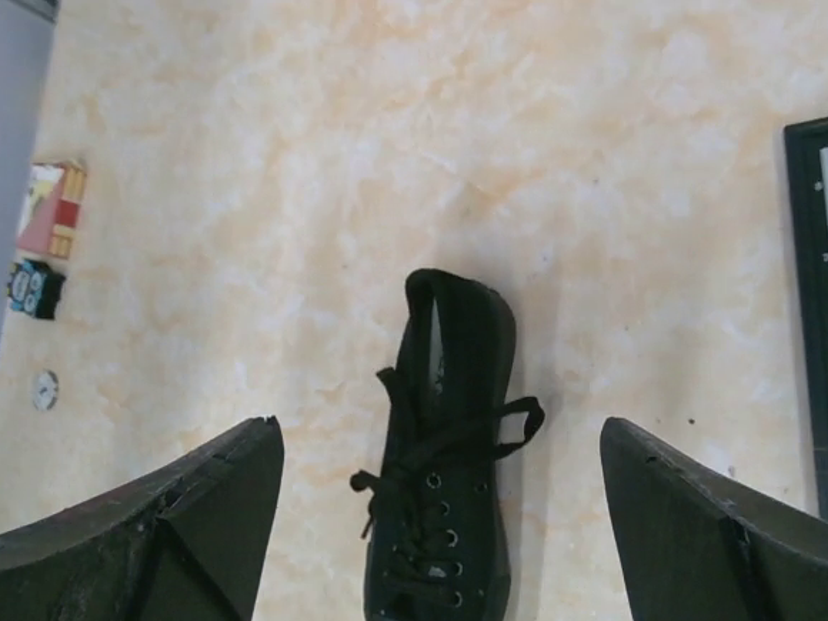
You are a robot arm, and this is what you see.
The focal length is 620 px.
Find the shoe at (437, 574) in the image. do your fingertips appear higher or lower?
higher
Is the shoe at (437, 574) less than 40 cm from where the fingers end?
yes
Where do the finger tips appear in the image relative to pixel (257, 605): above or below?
above
